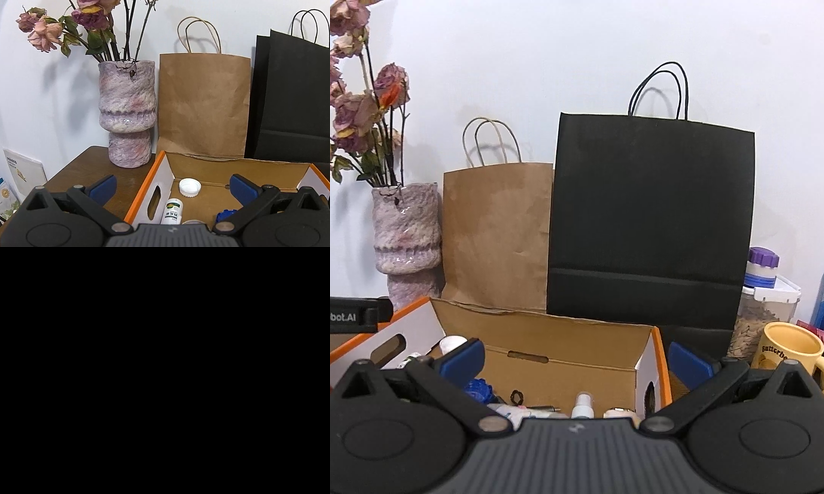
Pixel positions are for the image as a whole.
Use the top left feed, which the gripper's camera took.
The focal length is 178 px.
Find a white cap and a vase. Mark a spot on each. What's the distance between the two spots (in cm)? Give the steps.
White cap: pixel (190, 187), depth ≈ 32.5 cm
Vase: pixel (127, 115), depth ≈ 35.1 cm
Offset in the image plane ≈ 18.6 cm
Depth offset = 35.1 − 32.5 = 2.6 cm
Distance = √(offset in the image plane² + depth offset²) = √(18.6² + 2.6²) = 18.8 cm
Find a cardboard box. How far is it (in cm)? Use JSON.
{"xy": [165, 175], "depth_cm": 32.3}
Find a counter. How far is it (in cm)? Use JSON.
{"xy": [84, 170], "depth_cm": 38.1}
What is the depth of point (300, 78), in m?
0.276
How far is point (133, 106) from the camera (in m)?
0.345
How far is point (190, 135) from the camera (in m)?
0.399
